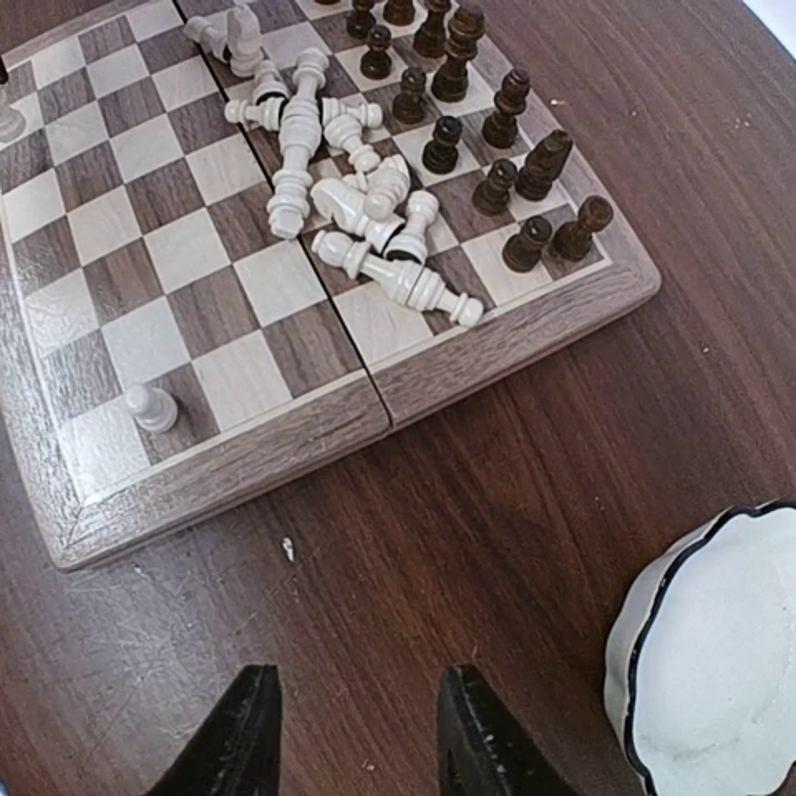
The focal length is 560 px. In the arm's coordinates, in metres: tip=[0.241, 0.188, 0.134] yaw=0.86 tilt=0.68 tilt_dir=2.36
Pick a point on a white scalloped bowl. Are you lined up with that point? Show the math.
White scalloped bowl: at (748, 655)
Spot straight below the gripper: (341, 611)
Gap right in the picture ≈ 0.195 m
Gap up in the picture ≈ -0.044 m
Picture right, in the arm's axes = (cos(yaw), sin(yaw)) = (cos(0.86), sin(0.86)) = (0.652, 0.758)
Picture up, in the arm's axes = (-sin(yaw), cos(yaw)) = (-0.758, 0.652)
Move = gap right * picture right + gap up * picture up = 0.195 * (0.652, 0.758) + (-0.044) * (-0.758, 0.652) = (0.160, 0.119) m
Goal = tip + move = (0.241, 0.188) + (0.160, 0.119) = (0.401, 0.307) m
Distance to move = sqrt(0.160^2 + 0.119^2) = 0.199 m
Lined up (within 0.02 m)? 0.199 >= 0.02, so no
